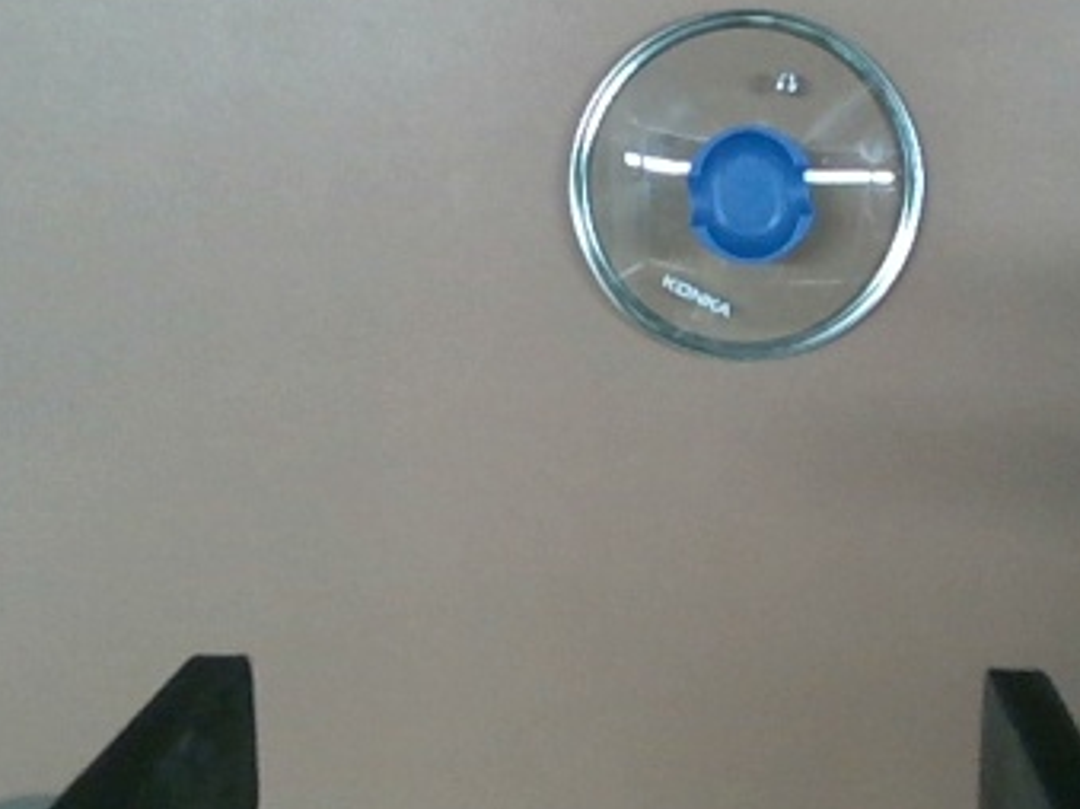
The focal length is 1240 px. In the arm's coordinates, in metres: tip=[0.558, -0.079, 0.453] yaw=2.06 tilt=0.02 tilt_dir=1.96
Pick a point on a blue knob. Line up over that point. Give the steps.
Blue knob: at (747, 179)
Where the gripper would land: (664, 314)
Gap right in the picture ~ 0.039 m
Gap up in the picture ~ 0.067 m
Picture right, in the arm's axes = (cos(yaw), sin(yaw)) = (cos(2.06), sin(2.06)) = (-0.470, 0.883)
Picture up, in the arm's axes = (-sin(yaw), cos(yaw)) = (-0.883, -0.470)
Move = gap right * picture right + gap up * picture up = 0.039 * (-0.470, 0.883) + 0.067 * (-0.883, -0.470) = (-0.077, 0.003) m
New position = tip + move = (0.558, -0.079) + (-0.077, 0.003) = (0.481, -0.076) m
Length of the move = sqrt((-0.077)**2 + 0.003**2) = 0.077 m
Lined up before the move (within 0.02 m)? 0.077 >= 0.02, so no
